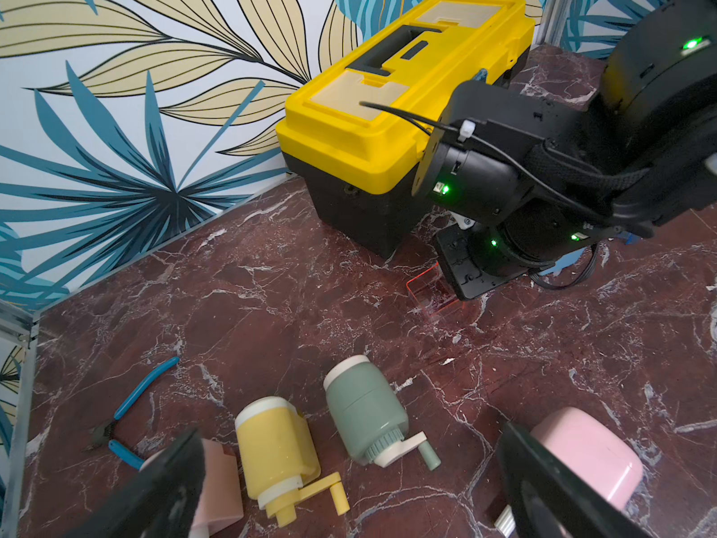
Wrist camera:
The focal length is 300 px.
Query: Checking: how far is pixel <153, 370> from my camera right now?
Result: 15.1 in.
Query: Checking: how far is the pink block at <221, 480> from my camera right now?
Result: 10.5 in.
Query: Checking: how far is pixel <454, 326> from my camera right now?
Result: 14.2 in.
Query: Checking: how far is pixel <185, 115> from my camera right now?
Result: 17.5 in.
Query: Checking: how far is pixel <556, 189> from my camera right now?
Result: 7.0 in.
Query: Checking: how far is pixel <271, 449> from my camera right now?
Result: 9.5 in.
